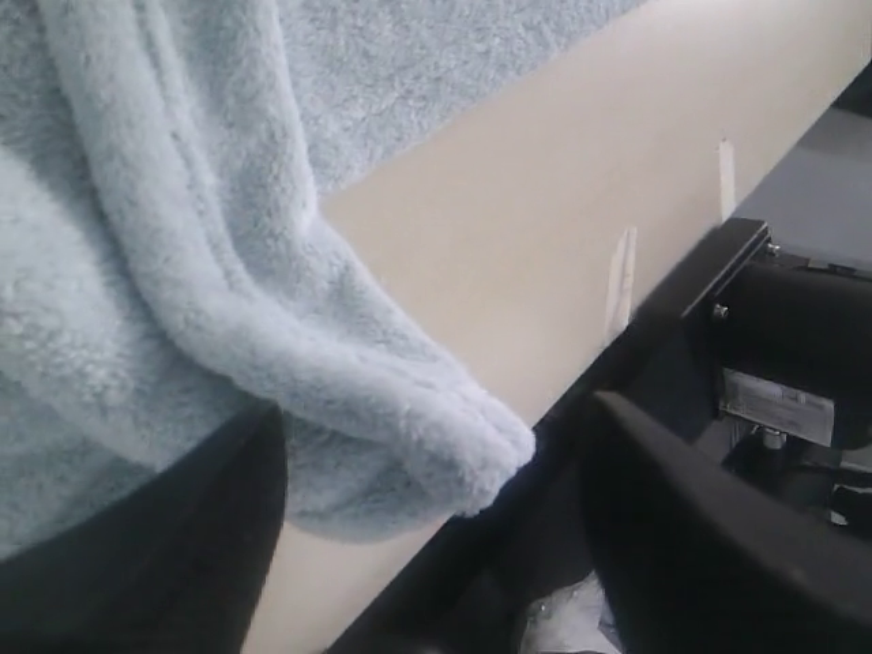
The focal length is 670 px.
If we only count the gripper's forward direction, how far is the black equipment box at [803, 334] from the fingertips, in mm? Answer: 225 mm
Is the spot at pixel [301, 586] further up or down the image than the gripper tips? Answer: down
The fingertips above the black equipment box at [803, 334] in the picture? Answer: no
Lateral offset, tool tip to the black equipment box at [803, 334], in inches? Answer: 7.6 in right
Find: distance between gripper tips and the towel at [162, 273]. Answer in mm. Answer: 85 mm
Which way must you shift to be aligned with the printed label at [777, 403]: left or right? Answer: right
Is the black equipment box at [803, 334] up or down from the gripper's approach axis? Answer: down
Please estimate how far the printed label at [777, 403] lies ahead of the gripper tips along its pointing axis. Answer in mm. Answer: 233 mm
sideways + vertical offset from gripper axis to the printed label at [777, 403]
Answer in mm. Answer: 191 mm right, then 118 mm down
